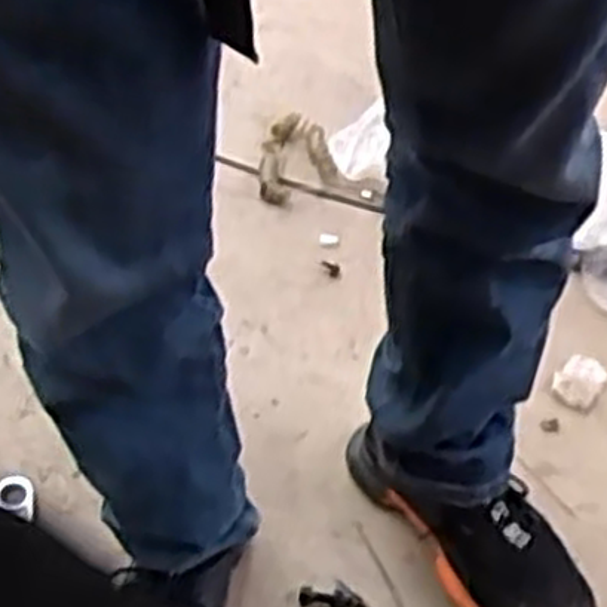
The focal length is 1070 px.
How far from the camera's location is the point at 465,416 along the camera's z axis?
0.847 meters

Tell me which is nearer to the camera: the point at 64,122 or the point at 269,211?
the point at 64,122

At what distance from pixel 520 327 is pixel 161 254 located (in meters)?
0.328

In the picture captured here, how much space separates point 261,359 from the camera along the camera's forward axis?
110.8cm

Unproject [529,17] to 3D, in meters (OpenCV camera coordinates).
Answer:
(0.112, -0.144, 0.575)

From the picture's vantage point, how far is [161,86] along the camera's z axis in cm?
48.8

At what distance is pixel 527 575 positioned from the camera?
2.908 feet

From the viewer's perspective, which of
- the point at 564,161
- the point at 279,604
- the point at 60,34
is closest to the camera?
the point at 60,34

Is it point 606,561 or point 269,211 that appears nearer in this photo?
point 606,561

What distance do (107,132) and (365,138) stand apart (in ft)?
2.770

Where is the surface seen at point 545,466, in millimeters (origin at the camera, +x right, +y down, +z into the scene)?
(225, 155, 1029)

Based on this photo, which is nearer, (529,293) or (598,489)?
(529,293)

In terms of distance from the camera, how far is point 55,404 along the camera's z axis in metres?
0.645

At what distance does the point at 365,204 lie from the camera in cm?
124.7

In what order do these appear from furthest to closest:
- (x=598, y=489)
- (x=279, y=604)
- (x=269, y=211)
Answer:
(x=269, y=211) → (x=598, y=489) → (x=279, y=604)

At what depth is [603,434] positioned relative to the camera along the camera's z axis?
106.1 centimetres

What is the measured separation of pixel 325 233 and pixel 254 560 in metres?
0.414

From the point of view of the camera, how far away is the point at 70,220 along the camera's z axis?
51.8 centimetres

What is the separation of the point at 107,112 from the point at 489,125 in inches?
9.24

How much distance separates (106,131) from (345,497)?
58.2 cm

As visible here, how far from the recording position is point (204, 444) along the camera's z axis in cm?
71.7

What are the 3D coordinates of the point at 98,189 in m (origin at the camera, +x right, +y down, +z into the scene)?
(-0.098, -0.054, 0.507)

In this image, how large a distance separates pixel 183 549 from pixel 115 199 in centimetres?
35.3
